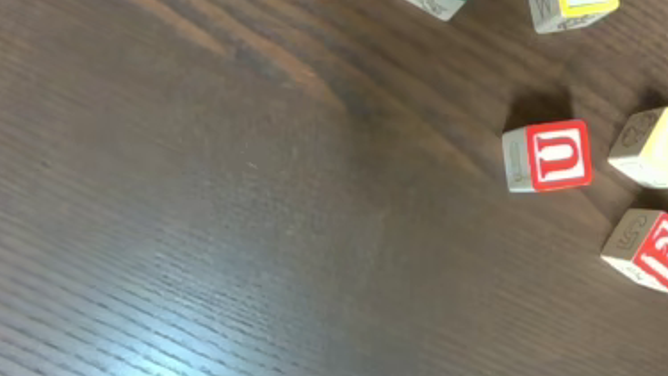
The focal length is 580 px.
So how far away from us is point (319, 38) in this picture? Close to 28.2 cm.
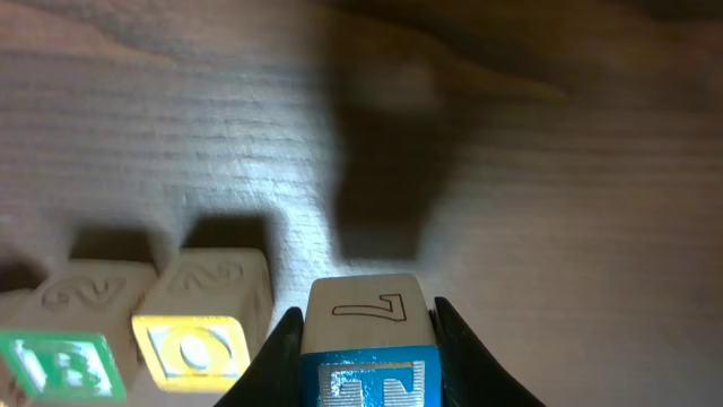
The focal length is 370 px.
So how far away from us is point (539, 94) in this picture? Close to 9.8 cm.
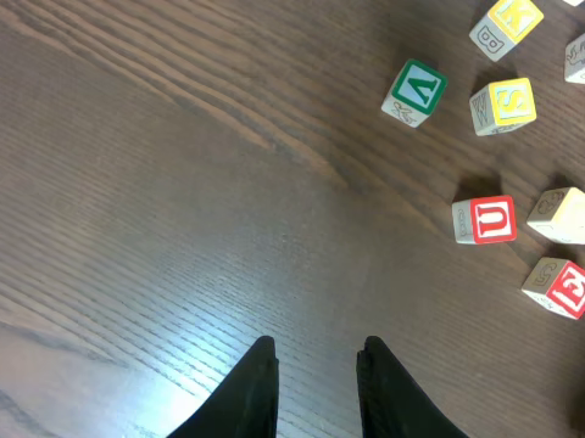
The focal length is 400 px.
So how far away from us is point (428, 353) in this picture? Close to 28.2 cm.
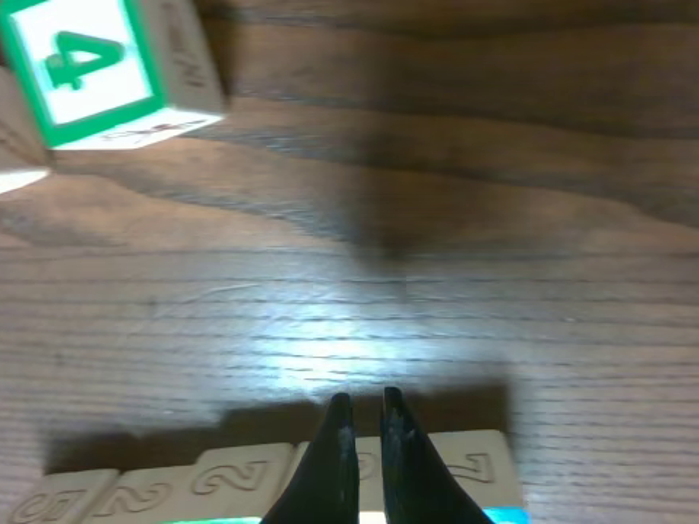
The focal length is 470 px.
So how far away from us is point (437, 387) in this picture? Close to 13.3 cm.
